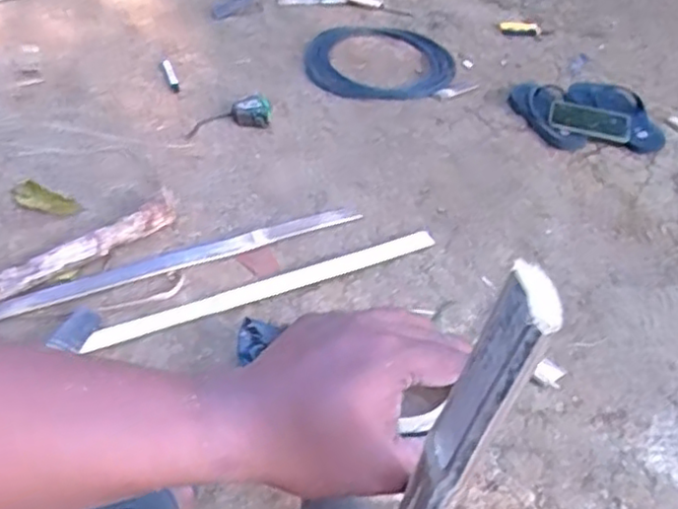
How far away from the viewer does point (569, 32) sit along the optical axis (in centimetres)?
188.2

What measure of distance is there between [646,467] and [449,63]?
105.9 centimetres

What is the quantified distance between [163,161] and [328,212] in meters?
0.341

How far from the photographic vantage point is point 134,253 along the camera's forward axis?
3.668 ft

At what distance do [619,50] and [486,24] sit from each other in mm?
356

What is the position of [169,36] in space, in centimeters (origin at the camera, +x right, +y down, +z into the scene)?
(-41.7, -53.6, 169.2)

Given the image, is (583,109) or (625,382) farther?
(583,109)

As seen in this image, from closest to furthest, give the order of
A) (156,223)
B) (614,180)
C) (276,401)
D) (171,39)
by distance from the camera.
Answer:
1. (276,401)
2. (156,223)
3. (614,180)
4. (171,39)

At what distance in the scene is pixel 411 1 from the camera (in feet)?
6.275

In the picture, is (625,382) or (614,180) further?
(614,180)

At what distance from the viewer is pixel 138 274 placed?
3.546 feet

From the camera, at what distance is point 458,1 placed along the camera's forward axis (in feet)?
6.360

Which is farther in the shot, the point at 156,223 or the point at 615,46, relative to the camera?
the point at 615,46

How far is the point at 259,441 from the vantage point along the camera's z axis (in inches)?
12.63

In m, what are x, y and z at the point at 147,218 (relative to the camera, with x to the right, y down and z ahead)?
(-0.315, -0.059, 1.131)

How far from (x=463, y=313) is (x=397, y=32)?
3.092 ft

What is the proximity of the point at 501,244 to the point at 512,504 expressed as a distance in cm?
46.2

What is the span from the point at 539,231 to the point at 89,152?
2.790ft

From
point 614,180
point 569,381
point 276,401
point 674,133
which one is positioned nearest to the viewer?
point 276,401

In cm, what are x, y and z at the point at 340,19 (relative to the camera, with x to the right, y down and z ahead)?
(0.4, -59.8, 175.4)

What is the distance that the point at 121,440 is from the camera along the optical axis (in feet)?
0.972

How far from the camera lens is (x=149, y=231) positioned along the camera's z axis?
114.4 centimetres

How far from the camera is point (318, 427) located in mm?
316
